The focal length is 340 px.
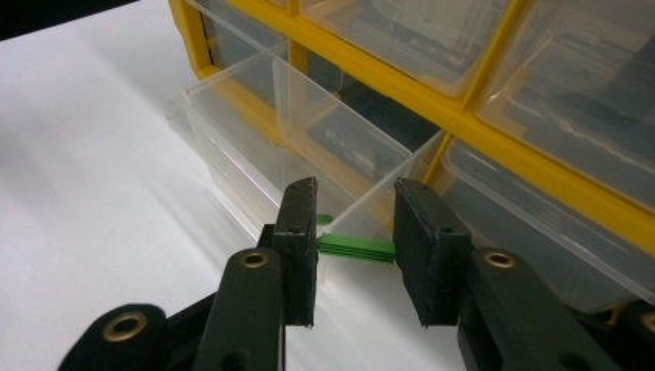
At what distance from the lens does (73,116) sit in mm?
311

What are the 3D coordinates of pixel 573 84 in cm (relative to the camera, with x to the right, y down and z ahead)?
(9.4, -3.9, 12.7)

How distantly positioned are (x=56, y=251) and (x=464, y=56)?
0.284 meters

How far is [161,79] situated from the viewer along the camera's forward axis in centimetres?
35.1

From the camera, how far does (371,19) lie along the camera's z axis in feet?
0.574

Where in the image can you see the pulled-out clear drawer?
(255, 155)

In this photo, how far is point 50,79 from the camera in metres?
0.341

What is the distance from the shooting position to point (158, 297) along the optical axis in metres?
0.218

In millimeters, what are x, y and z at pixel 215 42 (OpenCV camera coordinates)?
(-100, -129, 302)

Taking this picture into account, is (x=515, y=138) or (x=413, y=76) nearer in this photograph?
(x=515, y=138)

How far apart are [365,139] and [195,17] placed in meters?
0.202

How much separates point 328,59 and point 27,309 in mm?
244

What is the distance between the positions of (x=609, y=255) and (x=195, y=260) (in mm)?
234

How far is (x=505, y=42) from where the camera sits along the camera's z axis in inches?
5.26

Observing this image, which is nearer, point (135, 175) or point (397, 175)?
point (397, 175)

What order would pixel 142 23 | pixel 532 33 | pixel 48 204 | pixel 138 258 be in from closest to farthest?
1. pixel 532 33
2. pixel 138 258
3. pixel 48 204
4. pixel 142 23

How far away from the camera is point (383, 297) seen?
0.227 metres

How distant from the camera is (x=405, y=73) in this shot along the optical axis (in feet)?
0.583
